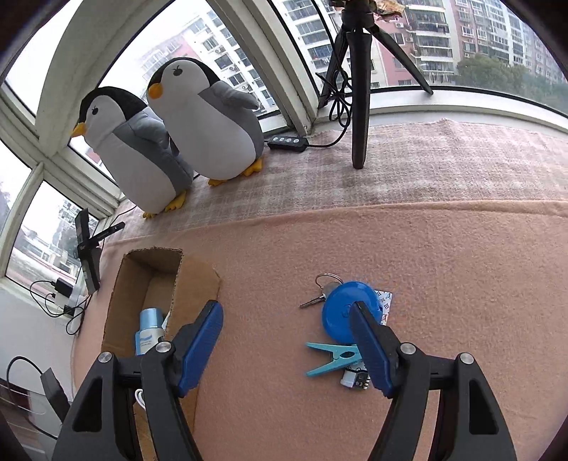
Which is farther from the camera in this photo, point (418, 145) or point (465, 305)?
point (418, 145)

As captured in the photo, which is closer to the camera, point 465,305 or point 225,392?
point 465,305

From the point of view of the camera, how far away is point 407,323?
0.15 m

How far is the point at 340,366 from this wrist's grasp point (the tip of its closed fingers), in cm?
6.7

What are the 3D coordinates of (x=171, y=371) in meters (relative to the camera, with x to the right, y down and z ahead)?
(-0.041, 0.045, 0.061)

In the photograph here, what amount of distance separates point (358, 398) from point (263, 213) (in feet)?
0.74

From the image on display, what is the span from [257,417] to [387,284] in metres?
0.17

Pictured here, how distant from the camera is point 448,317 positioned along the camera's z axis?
133 millimetres

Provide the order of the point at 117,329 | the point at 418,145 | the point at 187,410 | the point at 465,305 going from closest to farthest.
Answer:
the point at 465,305
the point at 187,410
the point at 418,145
the point at 117,329

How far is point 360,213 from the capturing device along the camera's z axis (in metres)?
0.21

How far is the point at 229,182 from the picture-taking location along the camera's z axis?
1.096ft

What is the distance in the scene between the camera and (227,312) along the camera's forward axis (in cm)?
22.5

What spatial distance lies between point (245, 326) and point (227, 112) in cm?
25.5

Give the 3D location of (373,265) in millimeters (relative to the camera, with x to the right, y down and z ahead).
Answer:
(78, 17, 182)

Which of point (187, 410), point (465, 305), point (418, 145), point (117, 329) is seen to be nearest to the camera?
point (465, 305)

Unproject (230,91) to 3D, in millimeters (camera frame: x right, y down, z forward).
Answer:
(-69, -198, 223)

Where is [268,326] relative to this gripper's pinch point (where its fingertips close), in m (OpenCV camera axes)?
(-0.017, 0.040, 0.069)

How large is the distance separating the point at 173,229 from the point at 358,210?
30.1 centimetres

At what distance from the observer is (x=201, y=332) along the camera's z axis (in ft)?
0.28

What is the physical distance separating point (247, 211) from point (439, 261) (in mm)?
230

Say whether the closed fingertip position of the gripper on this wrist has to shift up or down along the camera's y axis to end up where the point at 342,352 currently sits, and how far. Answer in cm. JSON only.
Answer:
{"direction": "down", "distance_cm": 4.2}

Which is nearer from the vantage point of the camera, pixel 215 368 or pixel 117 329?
pixel 215 368

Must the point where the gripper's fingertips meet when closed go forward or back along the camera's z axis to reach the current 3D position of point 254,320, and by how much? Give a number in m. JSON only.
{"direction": "forward", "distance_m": 0.078}

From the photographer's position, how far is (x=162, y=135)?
0.902 feet

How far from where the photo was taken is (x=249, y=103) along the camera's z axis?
0.23 metres

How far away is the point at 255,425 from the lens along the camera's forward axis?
15.5 cm

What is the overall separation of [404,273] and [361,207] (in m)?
0.08
